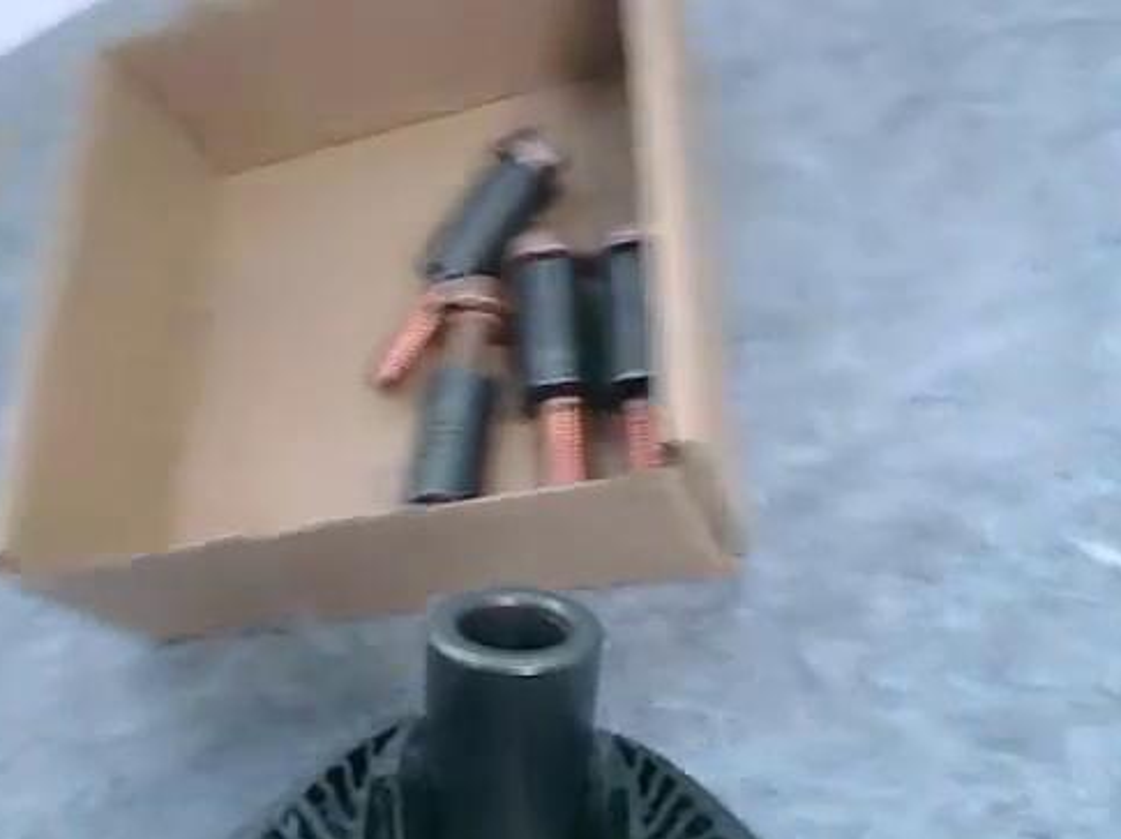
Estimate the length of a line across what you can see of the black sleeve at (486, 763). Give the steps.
Physical size ~ 1.9 cm
Endpoints: (419, 760), (594, 769)
Apparent size = sqrt((594 - 419)**2 + (769 - 760)**2) = 175 px
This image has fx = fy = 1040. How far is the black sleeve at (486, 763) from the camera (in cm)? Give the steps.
Depth = focal length * physical size / apparent size = 1040 * 1.9 / 175 = 11.3 cm
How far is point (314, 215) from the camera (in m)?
0.293
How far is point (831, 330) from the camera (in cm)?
22.8
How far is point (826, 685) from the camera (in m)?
0.199
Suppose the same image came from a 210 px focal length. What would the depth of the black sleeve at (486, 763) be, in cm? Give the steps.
Depth = focal length * physical size / apparent size = 210 * 1.9 / 175 = 2.3 cm
